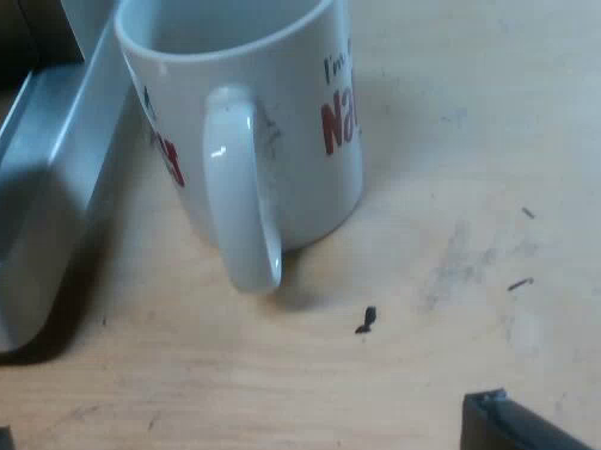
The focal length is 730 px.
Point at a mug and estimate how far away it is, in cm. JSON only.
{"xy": [278, 130], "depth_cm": 25.4}
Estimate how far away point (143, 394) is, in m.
0.272
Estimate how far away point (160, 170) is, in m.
0.356
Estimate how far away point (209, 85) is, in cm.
24.1
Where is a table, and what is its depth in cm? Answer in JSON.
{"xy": [194, 406], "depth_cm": 26.4}
